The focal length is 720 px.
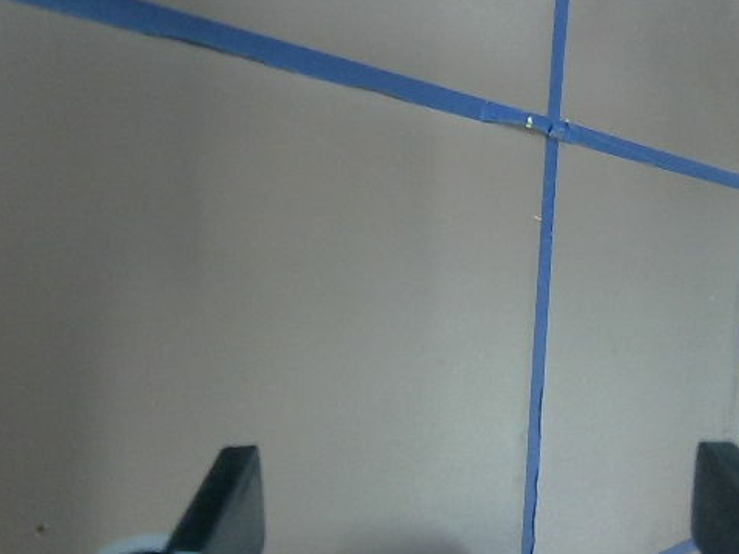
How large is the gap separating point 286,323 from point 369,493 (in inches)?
3.05

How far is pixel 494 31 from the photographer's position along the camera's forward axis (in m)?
0.311

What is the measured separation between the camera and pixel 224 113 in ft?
0.768

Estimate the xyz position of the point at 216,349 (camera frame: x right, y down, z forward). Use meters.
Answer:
(-0.049, 0.023, 0.235)

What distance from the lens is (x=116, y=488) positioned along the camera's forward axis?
8.54 inches

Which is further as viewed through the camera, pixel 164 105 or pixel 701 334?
pixel 701 334

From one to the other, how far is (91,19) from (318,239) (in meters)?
0.097

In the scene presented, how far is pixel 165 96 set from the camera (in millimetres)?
222

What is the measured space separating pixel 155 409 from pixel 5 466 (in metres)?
0.042

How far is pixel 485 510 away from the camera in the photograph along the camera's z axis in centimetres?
32.0

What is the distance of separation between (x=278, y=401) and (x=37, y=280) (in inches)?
3.41

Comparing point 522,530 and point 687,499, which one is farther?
point 687,499

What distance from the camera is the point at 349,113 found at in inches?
10.41

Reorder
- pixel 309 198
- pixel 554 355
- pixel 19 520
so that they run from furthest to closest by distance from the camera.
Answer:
pixel 554 355
pixel 309 198
pixel 19 520

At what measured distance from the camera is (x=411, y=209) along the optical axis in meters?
0.285

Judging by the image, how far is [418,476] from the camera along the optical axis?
29.3cm

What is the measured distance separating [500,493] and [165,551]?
240mm

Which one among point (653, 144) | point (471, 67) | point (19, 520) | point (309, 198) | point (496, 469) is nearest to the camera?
point (19, 520)

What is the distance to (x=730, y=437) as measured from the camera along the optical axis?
0.475 meters

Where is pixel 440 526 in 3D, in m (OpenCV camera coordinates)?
(0.030, 0.106, 0.302)

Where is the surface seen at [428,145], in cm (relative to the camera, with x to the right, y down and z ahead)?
(2.4, -5.3, 28.9)

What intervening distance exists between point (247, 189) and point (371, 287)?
62 millimetres

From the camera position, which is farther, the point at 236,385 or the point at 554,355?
the point at 554,355
